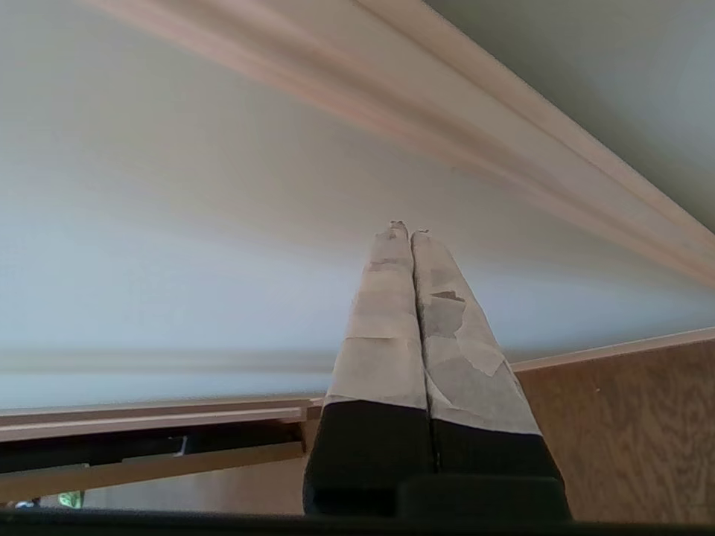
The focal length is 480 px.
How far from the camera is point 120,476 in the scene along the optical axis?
100.8 cm

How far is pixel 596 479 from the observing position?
80.0cm

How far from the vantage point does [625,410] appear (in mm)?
785

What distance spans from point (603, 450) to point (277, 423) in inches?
34.12

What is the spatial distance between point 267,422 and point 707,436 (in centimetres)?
102.0

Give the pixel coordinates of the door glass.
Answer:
(107,224)

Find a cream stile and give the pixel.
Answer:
(517, 141)

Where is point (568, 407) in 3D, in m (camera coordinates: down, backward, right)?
(0.251, -0.854, 0.381)

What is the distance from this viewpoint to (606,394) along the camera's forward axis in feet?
2.66

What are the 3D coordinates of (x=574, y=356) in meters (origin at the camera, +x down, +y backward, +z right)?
(0.151, -0.806, 0.370)

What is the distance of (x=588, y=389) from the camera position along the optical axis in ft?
2.73

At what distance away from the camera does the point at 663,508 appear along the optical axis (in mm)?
725

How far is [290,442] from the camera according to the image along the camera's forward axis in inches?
52.57

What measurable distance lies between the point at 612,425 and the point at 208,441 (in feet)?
3.04

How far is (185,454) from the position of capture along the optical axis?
111.7 centimetres

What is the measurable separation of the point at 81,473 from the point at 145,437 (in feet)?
0.57
